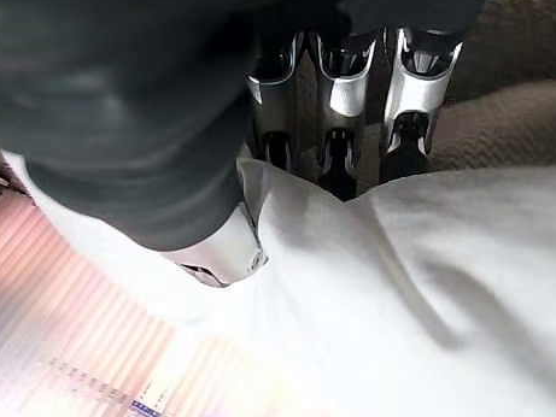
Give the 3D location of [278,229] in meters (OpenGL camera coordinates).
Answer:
(0.000, -0.005, -0.082)

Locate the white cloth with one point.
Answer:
(496, 306)

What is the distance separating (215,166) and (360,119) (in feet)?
0.215

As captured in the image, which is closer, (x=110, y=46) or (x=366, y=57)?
(x=110, y=46)

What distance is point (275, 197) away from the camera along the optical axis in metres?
0.086

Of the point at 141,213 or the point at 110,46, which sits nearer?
the point at 110,46

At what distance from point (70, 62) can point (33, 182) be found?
31 mm

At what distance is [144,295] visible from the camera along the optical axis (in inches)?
5.24

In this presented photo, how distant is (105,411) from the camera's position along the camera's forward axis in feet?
2.897

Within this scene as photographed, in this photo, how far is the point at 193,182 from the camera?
68mm

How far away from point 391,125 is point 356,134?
0.048 ft

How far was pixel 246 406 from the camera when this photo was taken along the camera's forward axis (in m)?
0.910

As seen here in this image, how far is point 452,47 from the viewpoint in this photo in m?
0.096

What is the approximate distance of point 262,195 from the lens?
87 millimetres

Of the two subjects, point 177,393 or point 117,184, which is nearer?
point 117,184

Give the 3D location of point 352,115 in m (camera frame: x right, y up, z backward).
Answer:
(0.022, 0.027, -0.117)

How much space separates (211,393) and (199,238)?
0.974 meters

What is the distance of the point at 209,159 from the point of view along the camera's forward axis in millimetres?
67
